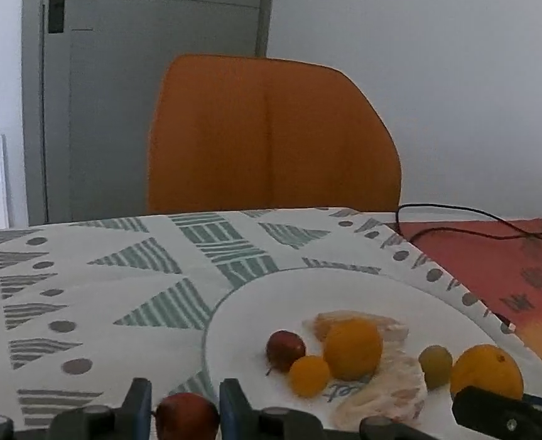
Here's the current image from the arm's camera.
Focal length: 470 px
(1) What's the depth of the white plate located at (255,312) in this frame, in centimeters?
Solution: 30.6 cm.
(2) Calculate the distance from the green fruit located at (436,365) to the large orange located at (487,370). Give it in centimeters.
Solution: 9.3 cm.
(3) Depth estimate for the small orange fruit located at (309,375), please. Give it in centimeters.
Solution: 26.7 cm.
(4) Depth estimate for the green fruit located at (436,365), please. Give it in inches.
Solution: 11.5 in.
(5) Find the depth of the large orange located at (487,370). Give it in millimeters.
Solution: 202 mm.
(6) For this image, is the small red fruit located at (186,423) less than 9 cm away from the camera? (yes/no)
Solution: No.
